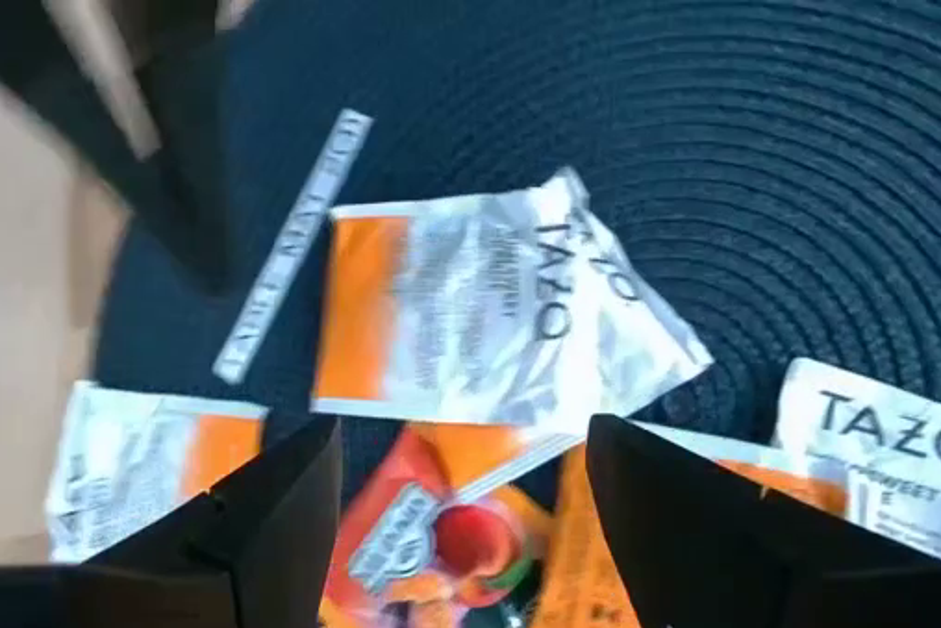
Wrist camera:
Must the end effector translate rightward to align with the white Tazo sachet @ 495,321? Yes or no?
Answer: Yes.
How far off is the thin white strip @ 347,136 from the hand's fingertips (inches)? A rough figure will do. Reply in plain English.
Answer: The distance separating the thin white strip @ 347,136 from the fingertips is 5 inches.
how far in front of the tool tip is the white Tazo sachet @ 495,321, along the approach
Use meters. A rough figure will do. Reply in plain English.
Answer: The white Tazo sachet @ 495,321 lies ahead of the gripper tips, along the gripper axis, by 0.06 meters.
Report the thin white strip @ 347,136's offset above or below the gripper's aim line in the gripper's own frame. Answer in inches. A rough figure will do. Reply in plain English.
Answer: For the arm to point straight at the thin white strip @ 347,136, its up/down shift in the gripper frame is 2 inches up.
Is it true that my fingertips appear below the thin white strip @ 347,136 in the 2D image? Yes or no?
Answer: Yes.
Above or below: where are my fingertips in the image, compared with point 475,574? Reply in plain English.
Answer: In the image, the fingertips are above point 475,574.
